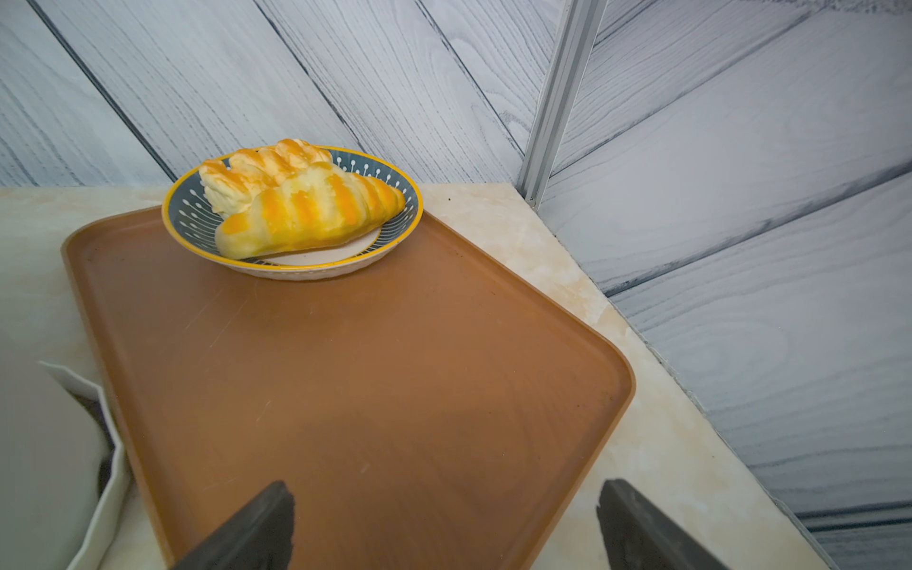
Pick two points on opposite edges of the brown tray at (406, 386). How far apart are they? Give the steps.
Actual size ≈ 32.0 cm
Opposite edges: (105, 385), (630, 399)
Apparent size = √((630 − 105)² + (399 − 385)²) = 525 px
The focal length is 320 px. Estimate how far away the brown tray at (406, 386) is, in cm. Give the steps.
Distance = focal length × actual size ÷ apparent size = 320 × 32.0 ÷ 525 = 19.5 cm
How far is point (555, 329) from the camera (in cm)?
25.8
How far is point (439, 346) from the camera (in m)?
0.231
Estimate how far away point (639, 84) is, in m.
0.332
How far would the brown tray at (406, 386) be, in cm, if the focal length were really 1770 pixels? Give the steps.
Distance = focal length × actual size ÷ apparent size = 1770 × 32.0 ÷ 525 = 107.9 cm
